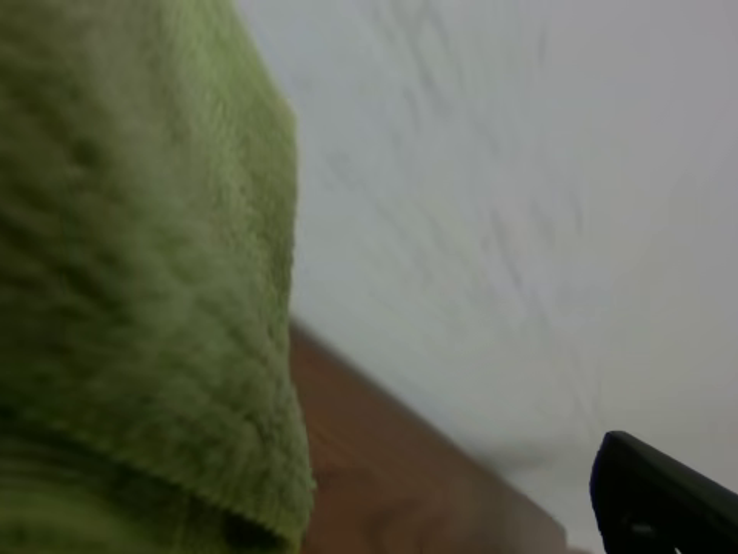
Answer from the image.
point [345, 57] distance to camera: 19.2 cm.
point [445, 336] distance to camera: 37.6 cm.
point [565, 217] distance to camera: 25.6 cm.
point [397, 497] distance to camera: 44.4 cm.
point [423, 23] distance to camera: 17.9 cm.
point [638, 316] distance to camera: 32.6 cm.
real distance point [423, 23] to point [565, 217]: 12.6 cm.
